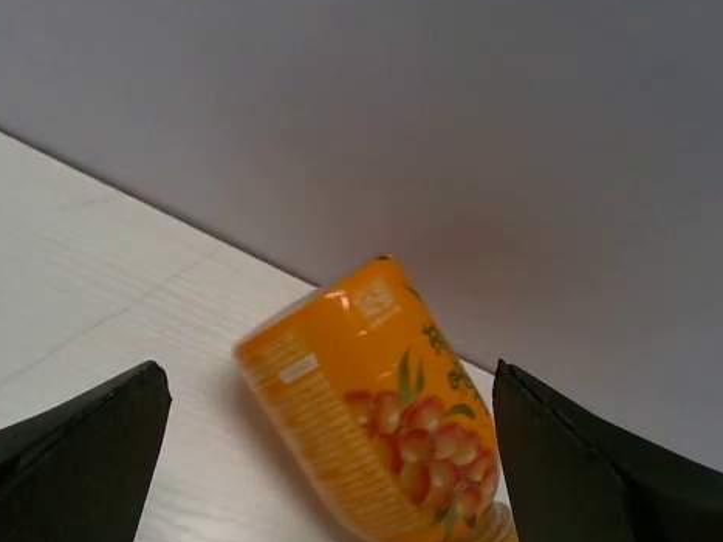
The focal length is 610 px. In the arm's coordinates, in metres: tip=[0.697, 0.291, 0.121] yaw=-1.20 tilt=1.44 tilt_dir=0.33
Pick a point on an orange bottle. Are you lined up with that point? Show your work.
Orange bottle: pixel (383, 418)
Going straight down, the gripper lands at: (297, 424)
Error right in the picture ≈ 0.022 m
Error up in the picture ≈ 0.000 m
Picture right, in the arm's axes = (cos(yaw), sin(yaw)) = (cos(-1.20), sin(-1.20)) = (0.362, -0.932)
Picture up, in the arm's axes = (-sin(yaw), cos(yaw)) = (0.932, 0.362)
Move = error right × picture right + error up × picture up = 0.022 × (0.362, -0.932) + 0.000 × (0.932, 0.362) = (0.008, -0.021) m
Goal = tip + move = (0.697, 0.291) + (0.008, -0.021) = (0.705, 0.270) m
Distance to move = √(0.008² + (-0.021)²) = 0.022 m
Lined up (within 0.02 m)? 0.022 ≥ 0.02, so no
